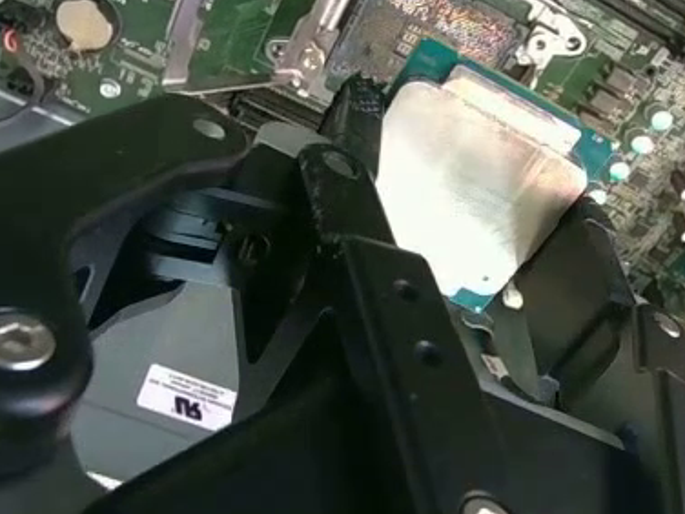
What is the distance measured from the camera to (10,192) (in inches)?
3.07

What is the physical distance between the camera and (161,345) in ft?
0.783

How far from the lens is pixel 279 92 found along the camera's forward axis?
28.0 centimetres

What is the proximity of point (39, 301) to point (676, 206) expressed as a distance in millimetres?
281

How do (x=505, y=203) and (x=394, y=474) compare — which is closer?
(x=394, y=474)

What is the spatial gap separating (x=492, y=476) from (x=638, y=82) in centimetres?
23.3

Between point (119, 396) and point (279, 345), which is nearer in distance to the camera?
point (279, 345)

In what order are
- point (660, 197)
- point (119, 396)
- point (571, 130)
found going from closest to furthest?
point (571, 130) < point (119, 396) < point (660, 197)

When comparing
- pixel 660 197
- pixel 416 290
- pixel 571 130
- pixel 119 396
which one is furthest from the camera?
pixel 660 197

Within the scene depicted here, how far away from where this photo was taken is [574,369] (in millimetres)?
122

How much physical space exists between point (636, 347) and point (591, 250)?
0.092 feet

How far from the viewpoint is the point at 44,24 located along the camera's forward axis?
10.81 inches

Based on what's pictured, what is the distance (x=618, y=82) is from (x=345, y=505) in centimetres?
23.0

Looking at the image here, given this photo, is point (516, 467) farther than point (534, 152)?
No

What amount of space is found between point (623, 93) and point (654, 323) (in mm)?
171

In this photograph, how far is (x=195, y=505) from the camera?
62 millimetres

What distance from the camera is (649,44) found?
25.0 cm

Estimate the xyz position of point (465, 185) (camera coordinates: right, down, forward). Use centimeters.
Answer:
(2.4, -1.4, 14.1)

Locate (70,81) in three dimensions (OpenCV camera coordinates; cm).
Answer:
(-10.5, -6.9, 28.9)

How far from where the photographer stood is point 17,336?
6.4 cm

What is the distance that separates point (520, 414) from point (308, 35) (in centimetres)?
20.1

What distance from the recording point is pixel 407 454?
6.6cm

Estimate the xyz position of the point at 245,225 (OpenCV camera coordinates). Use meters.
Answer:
(-0.014, -0.005, 0.106)
